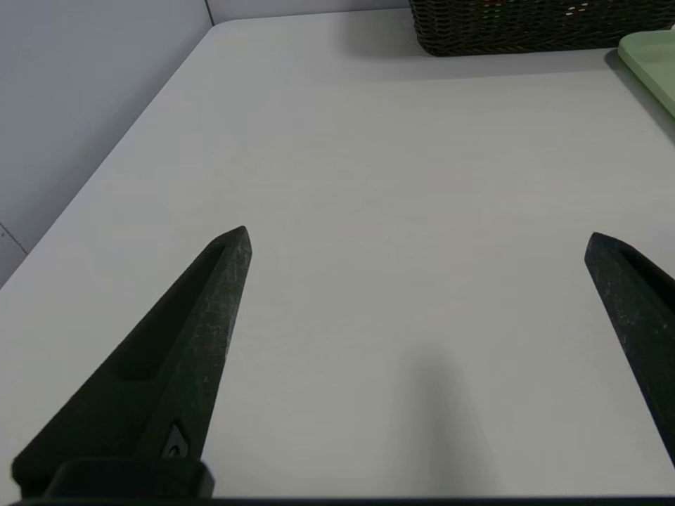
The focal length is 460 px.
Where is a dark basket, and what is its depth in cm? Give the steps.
Location: (465, 27)
Edges: (415, 28), (666, 28)
Size in pixels = 666 - 415 = 251 px
Real size: about 23.0 cm
Distance = focal length * real size / size in pixels = 460 * 23.0 / 251 = 42.2 cm
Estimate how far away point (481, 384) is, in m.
0.191
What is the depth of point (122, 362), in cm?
7.5
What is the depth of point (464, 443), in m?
0.174
